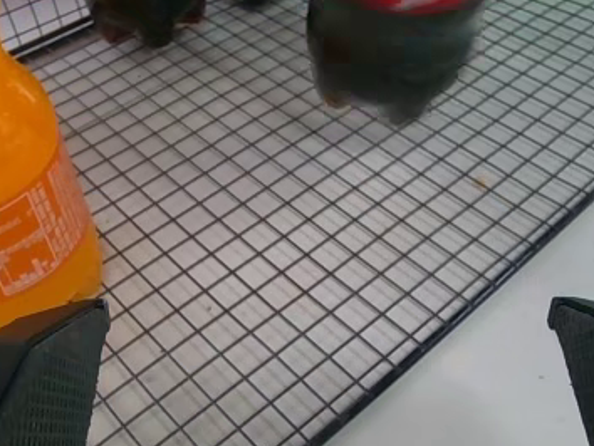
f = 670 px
Query: Which one is farther, camera-wise: the surface at x=212, y=175 or the surface at x=437, y=441?
Result: The surface at x=212, y=175
Query: how far is it the surface at x=437, y=441 to the surface at x=245, y=4
[cm]
Result: Approximately 26.6 centimetres
Query: Camera-to-surface at x=126, y=334 range (cm)?
Result: Approximately 22.6 centimetres
Query: Need the closer of the surface at x=198, y=76 and the surface at x=274, y=357 to the camera.
Result: The surface at x=274, y=357
Query: Find the depth of the surface at x=328, y=341. [cm]
Result: Approximately 22.1 centimetres
